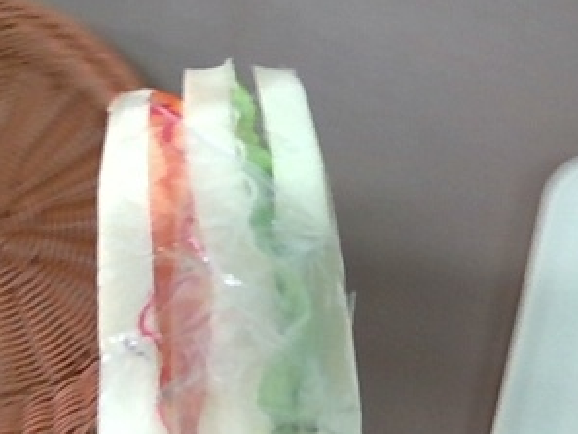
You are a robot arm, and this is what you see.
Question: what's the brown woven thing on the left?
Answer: a wicker basket

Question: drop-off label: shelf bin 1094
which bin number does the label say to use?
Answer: the label says to use bin 1094.

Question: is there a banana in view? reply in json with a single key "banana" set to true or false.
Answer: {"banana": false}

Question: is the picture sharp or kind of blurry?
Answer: it's kind of blurry and soft, with fine details smeared.

Question: Based on this photo, what's the distance between the sandwich seen at (224, 368) and point (285, 331)? Answer in a sentence.
Answer: Going straight from the sandwich seen at (224, 368) to point (285, 331) covers 1.2 cm.

Question: Say the depth of point (76, 119). Answer in a sentence.
Answer: Point (76, 119) is at a depth of 46.9 cm.

Question: Estimate the depth separation of point (394, 170) relative to the sandwich seen at (224, 368). Answer in a sentence.
Answer: The extra depth of point (394, 170) over the sandwich seen at (224, 368) is 35.8 cm.

